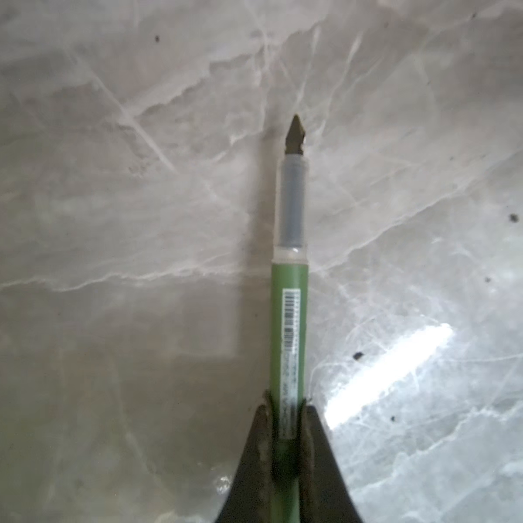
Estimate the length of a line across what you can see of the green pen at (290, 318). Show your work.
Physical size ≈ 1.1 cm
Edge pixels: (271, 318), (305, 319)
Size in the image = √((305 - 271)² + (319 - 318)²) = 34 px
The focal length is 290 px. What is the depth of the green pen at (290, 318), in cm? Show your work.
Distance from the camera = focal length × physical size / size in the image = 290 × 1.1 / 34 = 9.4 cm
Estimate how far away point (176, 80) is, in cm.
10.5
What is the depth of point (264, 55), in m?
0.11
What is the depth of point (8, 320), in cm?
9.8
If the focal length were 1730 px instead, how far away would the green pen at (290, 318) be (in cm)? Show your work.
Distance from the camera = focal length × physical size / size in the image = 1730 × 1.1 / 34 = 56.0 cm
